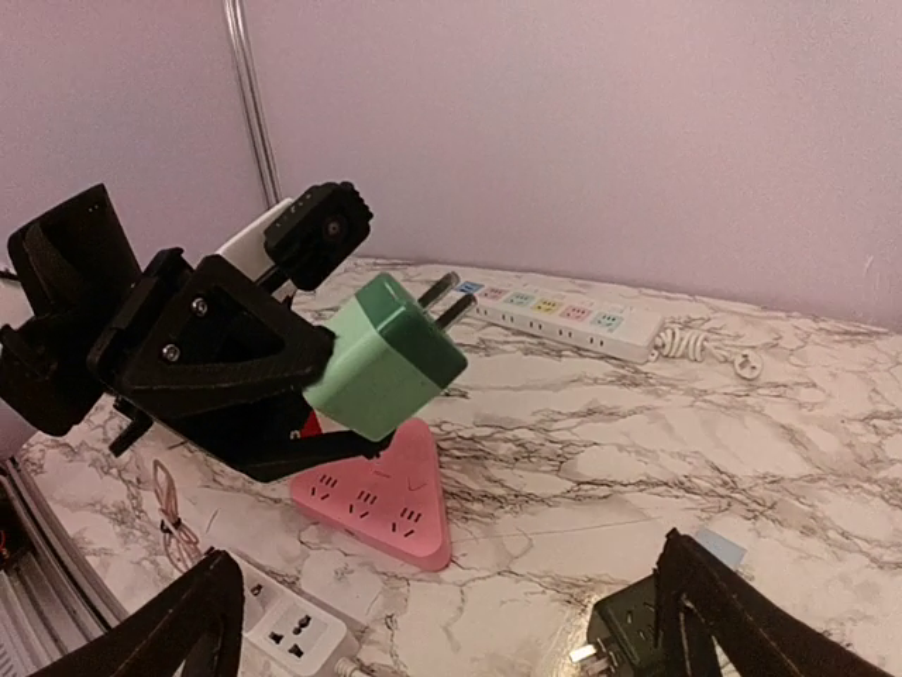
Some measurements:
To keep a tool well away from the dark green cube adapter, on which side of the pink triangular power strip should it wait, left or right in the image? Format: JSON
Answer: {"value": "left"}
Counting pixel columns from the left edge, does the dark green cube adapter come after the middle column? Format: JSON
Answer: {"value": "yes"}
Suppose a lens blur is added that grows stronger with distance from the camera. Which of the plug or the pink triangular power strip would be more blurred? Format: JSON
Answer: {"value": "the pink triangular power strip"}
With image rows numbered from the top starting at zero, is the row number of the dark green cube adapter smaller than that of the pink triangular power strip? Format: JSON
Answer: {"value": "no"}
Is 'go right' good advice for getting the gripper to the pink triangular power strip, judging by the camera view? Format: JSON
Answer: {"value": "no"}
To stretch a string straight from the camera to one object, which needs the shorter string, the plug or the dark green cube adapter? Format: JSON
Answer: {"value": "the plug"}
